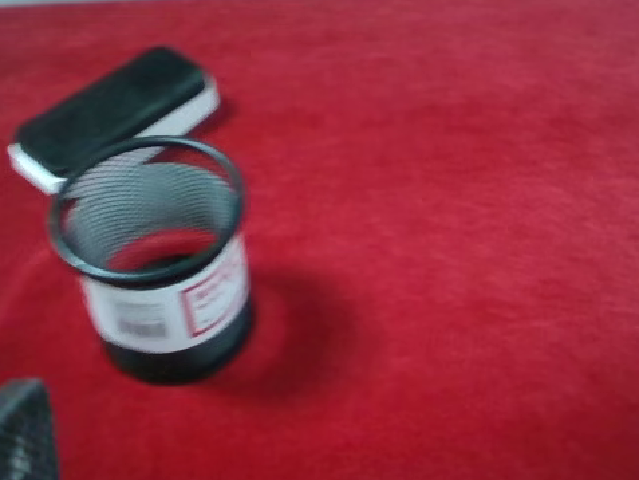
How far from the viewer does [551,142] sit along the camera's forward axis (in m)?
0.53

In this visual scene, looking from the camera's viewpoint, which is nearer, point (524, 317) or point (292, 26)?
point (524, 317)

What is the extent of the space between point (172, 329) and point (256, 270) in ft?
0.30

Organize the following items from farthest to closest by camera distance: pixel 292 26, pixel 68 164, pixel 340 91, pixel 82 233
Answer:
pixel 292 26
pixel 340 91
pixel 68 164
pixel 82 233

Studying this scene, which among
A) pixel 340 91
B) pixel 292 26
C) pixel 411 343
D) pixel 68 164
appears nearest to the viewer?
pixel 411 343

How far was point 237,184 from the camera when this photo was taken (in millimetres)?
380

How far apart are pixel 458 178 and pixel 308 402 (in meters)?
0.18

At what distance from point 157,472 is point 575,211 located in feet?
0.94

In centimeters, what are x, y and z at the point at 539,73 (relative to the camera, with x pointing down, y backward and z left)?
(-12.0, -57.8, -15.8)

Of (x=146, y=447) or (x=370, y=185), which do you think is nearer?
(x=146, y=447)

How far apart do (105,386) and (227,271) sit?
100mm

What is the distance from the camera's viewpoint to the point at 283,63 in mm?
591

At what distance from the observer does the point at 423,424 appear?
40.5 centimetres

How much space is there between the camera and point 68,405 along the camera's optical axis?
1.372 feet

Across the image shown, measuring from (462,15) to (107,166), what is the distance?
342 millimetres

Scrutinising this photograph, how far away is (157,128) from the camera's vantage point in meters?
0.52

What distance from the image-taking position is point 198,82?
1.754 ft

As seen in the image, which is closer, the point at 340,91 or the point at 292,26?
the point at 340,91

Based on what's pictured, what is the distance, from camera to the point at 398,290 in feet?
1.50

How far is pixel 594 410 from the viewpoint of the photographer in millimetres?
408

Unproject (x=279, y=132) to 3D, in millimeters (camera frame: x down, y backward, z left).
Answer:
(-73, -545, 27)

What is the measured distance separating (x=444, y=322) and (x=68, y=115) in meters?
0.27

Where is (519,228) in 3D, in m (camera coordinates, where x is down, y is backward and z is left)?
(-0.007, -0.485, -0.120)
